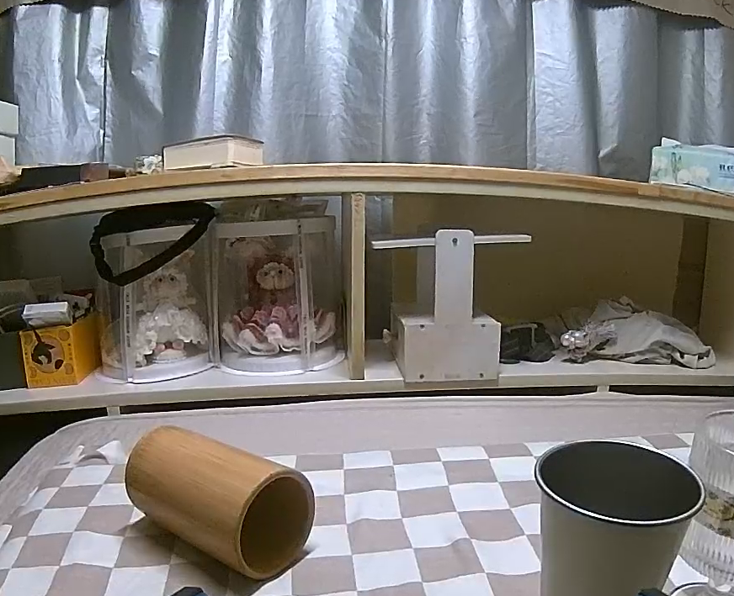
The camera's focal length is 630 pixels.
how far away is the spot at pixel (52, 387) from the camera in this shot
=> Close to 33.4 inches.
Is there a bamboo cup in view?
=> yes
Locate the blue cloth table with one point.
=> I'd need a view that shows the blue cloth table, and this one doesn't.
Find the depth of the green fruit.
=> This photo doesn't show any green fruit.
